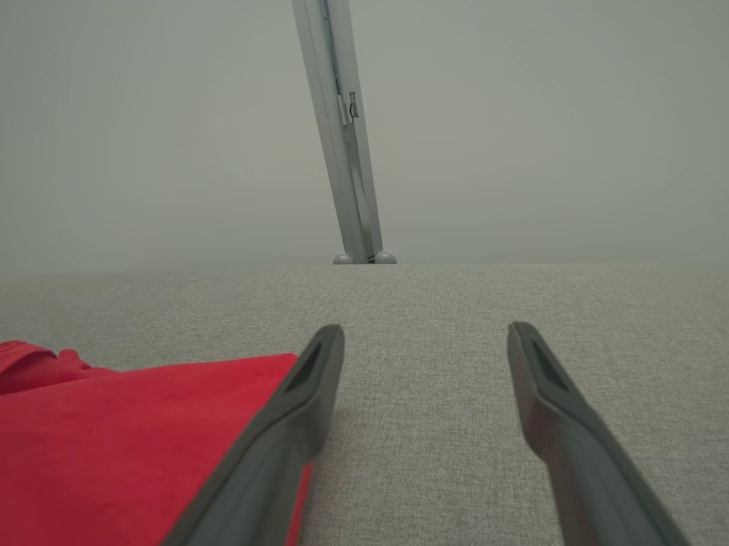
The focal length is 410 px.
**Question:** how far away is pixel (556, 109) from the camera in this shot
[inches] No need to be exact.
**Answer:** Maybe 22 inches.

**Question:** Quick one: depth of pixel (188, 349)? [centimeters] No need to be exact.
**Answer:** The camera is 33 centimeters from pixel (188, 349).

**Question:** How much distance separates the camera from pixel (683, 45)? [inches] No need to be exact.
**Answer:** About 18 inches from the camera.

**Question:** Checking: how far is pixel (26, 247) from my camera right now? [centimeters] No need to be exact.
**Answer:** It's 97 centimeters away.

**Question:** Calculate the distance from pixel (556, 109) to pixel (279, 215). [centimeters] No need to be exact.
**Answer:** I get 48 centimeters.

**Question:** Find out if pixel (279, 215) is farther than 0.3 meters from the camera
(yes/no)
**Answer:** Yes

